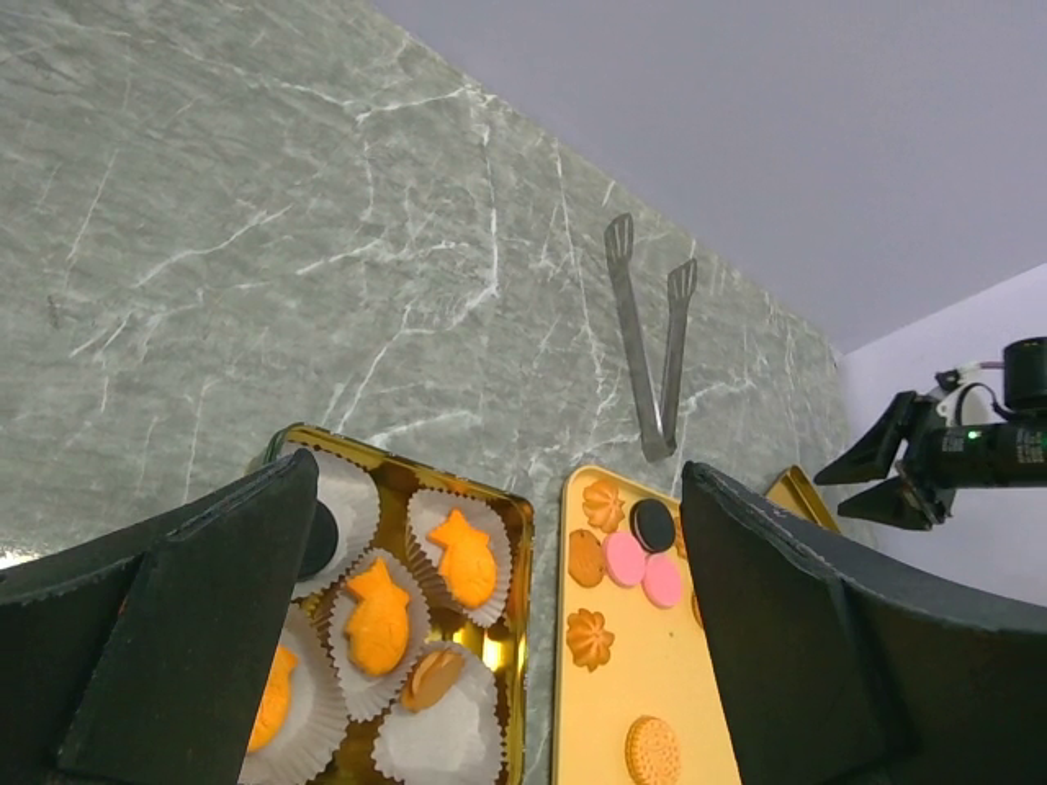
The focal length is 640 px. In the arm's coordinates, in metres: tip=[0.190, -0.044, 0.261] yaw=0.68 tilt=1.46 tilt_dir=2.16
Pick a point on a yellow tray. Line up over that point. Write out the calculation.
Yellow tray: pixel (656, 674)
Where the gripper would land: (194, 632)
Gap right in the picture ≈ 0.337 m
Gap up in the picture ≈ 0.012 m, after correcting for the viewing angle (in raw pixels, the point is below the landing spot)
Picture right, in the arm's axes = (cos(yaw), sin(yaw)) = (cos(0.68), sin(0.68)) = (0.778, 0.629)
Picture up, in the arm's axes = (-sin(yaw), cos(yaw)) = (-0.629, 0.778)
Move = gap right × picture right + gap up × picture up = 0.337 × (0.778, 0.629) + 0.012 × (-0.629, 0.778) = (0.255, 0.221) m
Target = tip + move = (0.190, -0.044) + (0.255, 0.221) = (0.445, 0.177) m
Distance to move = √(0.255² + 0.221²) = 0.337 m
Lined up before the move (within 0.02 m)? 0.337 ≥ 0.02, so no
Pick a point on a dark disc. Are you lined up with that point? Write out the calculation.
Dark disc: pixel (651, 527)
Where the gripper would land: (194, 632)
Gap right in the picture ≈ 0.334 m
Gap up in the picture ≈ 0.127 m
Picture right, in the arm's axes = (cos(yaw), sin(yaw)) = (cos(0.68), sin(0.68)) = (0.778, 0.629)
Picture up, in the arm's axes = (-sin(yaw), cos(yaw)) = (-0.629, 0.778)
Move = gap right × picture right + gap up × picture up = 0.334 × (0.778, 0.629) + 0.127 × (-0.629, 0.778) = (0.180, 0.309) m
Target = tip + move = (0.190, -0.044) + (0.180, 0.309) = (0.370, 0.265) m
Distance to move = √(0.180² + 0.309²) = 0.358 m
Lined up (within 0.02 m)? 0.358 ≥ 0.02, so no
